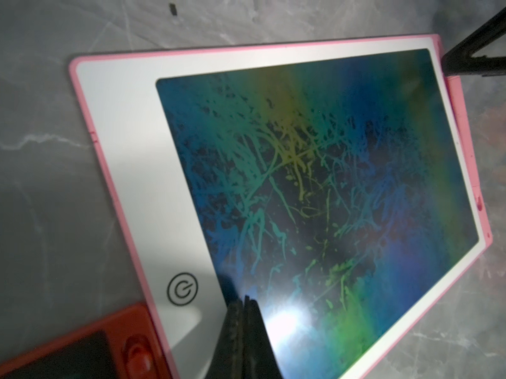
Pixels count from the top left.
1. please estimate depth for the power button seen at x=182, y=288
8.6 centimeters
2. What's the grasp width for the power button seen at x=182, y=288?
1.2 centimeters
